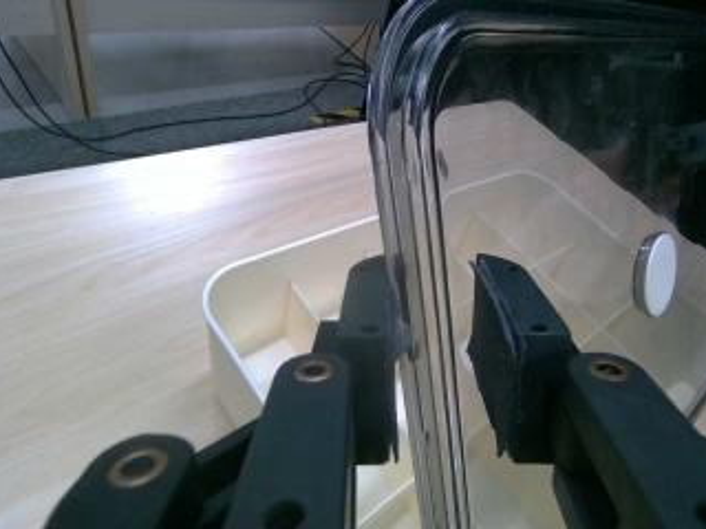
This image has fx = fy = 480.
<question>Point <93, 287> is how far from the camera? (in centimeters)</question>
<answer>Roughly 30.7 centimeters from the viewpoint.</answer>
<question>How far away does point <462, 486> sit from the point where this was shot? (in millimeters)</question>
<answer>103 millimeters or so.</answer>
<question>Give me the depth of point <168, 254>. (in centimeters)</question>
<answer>Roughly 33.8 centimeters from the viewpoint.</answer>
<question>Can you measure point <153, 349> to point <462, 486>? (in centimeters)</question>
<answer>I'd say 23.2 centimeters.</answer>
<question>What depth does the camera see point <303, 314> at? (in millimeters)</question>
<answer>279 millimeters, roughly.</answer>
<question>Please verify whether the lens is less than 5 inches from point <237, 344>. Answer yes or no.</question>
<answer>no</answer>
